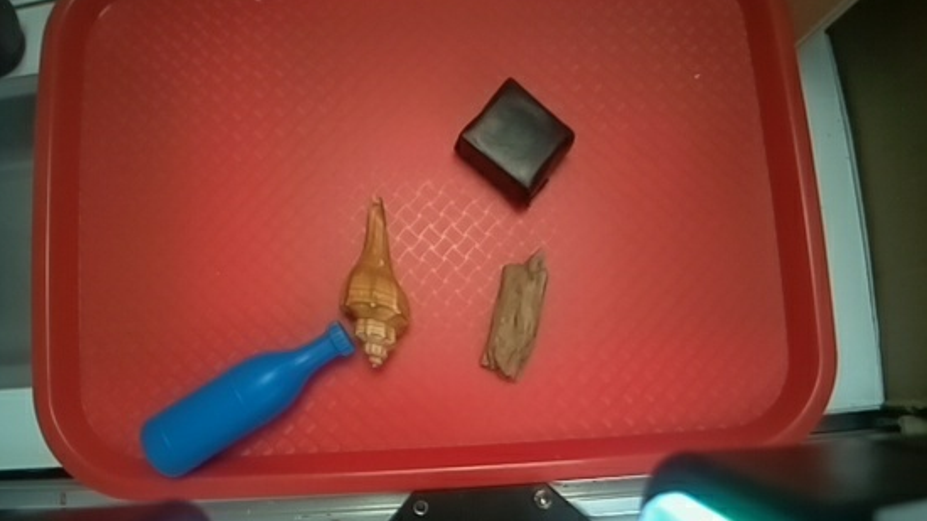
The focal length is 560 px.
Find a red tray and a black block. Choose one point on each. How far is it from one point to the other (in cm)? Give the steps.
Red tray: pixel (101, 130), depth ≈ 28.7 cm
Black block: pixel (516, 140), depth ≈ 27.1 cm
Offset across the image ≈ 22.0 cm
Depth offset = 28.7 − 27.1 = 1.6 cm
Straight-line distance = √(offset across the image² + depth offset²) = √(22.0² + 1.6²) = 22.1 cm
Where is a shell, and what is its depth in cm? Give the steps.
Location: (373, 289)
Edges: (343, 292), (397, 278)
Span in the image = √((397 − 343)² + (292 − 278)²) = 56 px
Real span ≈ 2.7 cm
Depth = focal length × real span / span in the image = 560 × 2.7 / 56 = 27.0 cm
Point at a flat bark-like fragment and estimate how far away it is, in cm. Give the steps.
Location: (516, 321)
Edges: (502, 378), (530, 257)
Span in the image = √((530 − 502)² + (378 − 257)²) = 124 px
Real span ≈ 6.3 cm
Depth = focal length × real span / span in the image = 560 × 6.3 / 124 = 28.5 cm
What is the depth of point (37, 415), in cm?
26.4
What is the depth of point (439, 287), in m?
0.287
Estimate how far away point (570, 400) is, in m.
0.285
